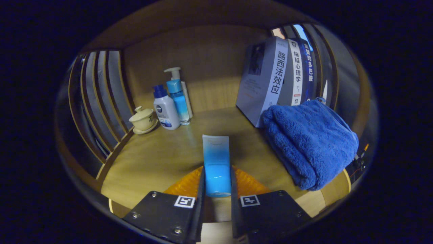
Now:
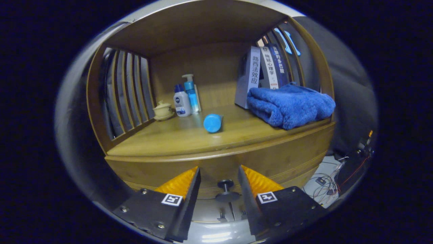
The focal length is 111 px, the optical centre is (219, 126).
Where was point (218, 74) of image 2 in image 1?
[216, 66]
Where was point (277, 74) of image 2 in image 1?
[304, 82]
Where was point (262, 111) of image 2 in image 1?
[287, 159]
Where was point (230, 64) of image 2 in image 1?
[233, 53]
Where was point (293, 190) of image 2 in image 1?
on the gripper
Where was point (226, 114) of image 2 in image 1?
[230, 137]
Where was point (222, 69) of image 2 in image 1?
[222, 59]
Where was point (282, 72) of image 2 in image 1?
[310, 79]
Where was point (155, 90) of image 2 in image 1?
[131, 89]
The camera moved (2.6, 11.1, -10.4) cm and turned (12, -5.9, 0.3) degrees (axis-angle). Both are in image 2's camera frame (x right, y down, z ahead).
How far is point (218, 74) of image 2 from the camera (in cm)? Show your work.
Match in image 1: (216, 66)
Lens distortion: too large to triangulate
Depth: about 42.7 cm
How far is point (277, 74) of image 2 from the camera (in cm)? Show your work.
Match in image 1: (304, 82)
Lens distortion: too large to triangulate
Depth: about 28.1 cm
